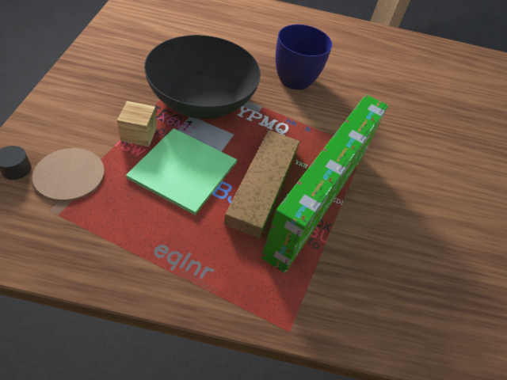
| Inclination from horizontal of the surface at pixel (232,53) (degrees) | 69° |
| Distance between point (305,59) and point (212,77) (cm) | 16.0 cm |
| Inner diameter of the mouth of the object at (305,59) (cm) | 8.7 cm |
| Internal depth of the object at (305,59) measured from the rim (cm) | 7.2 cm |
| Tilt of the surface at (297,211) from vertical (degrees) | 90° |
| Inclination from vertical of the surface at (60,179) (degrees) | 90° |
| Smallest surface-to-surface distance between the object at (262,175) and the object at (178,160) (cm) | 2.4 cm |
